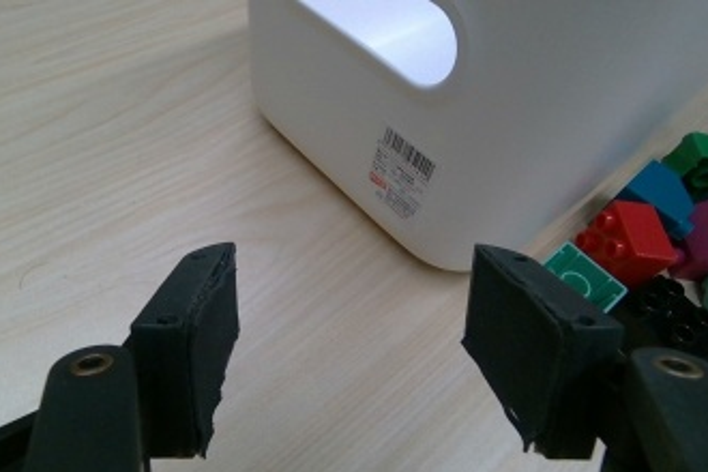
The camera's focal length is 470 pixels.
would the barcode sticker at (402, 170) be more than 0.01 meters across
Yes
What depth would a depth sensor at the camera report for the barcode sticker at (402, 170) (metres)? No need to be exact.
0.18
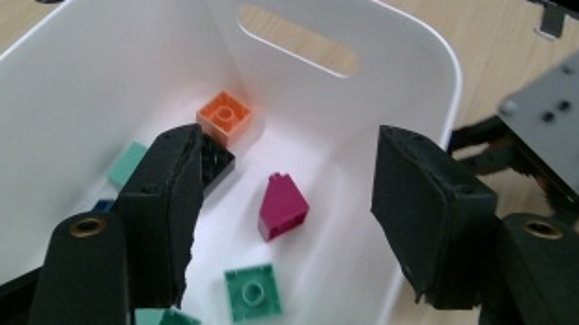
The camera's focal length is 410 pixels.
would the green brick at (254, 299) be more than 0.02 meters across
Yes
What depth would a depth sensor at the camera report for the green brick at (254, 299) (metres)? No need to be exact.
0.25
